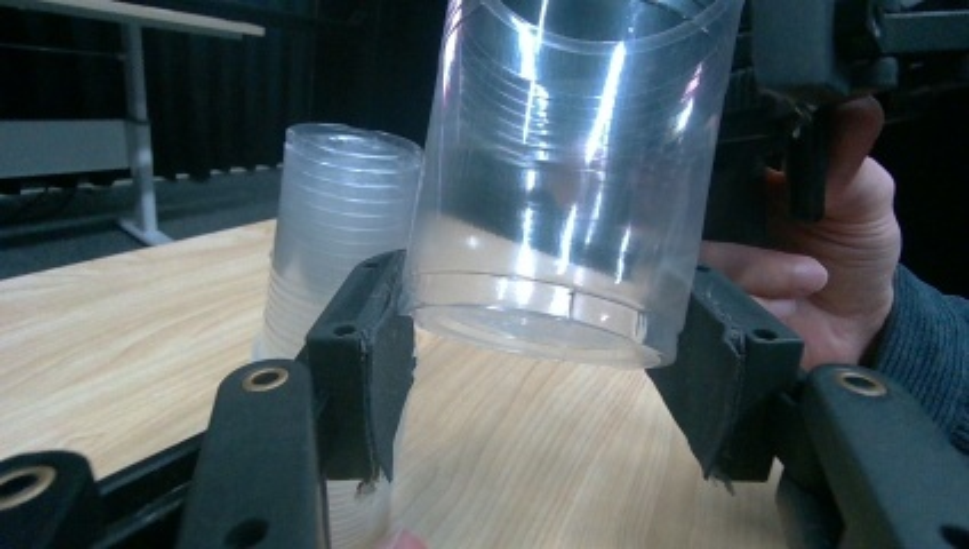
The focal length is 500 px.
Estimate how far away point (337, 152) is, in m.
0.169
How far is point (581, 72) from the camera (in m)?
0.074
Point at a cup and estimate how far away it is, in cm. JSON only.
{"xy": [554, 250], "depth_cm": 7.4}
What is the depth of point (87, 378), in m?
0.295
